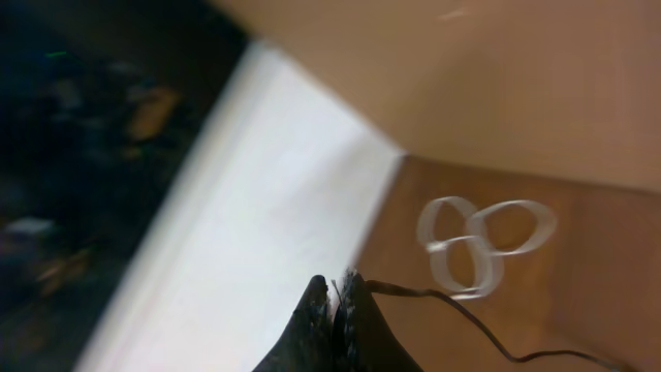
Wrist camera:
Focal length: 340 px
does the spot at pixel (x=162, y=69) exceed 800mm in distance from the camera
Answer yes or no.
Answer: Yes
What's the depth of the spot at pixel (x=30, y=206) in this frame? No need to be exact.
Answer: Around 1121mm
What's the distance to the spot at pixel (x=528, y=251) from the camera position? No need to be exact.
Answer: Around 515mm
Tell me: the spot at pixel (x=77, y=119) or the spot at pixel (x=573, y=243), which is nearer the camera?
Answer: The spot at pixel (x=573, y=243)
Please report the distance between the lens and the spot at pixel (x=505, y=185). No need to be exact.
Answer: Around 584mm
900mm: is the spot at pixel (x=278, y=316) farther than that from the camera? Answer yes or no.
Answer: No
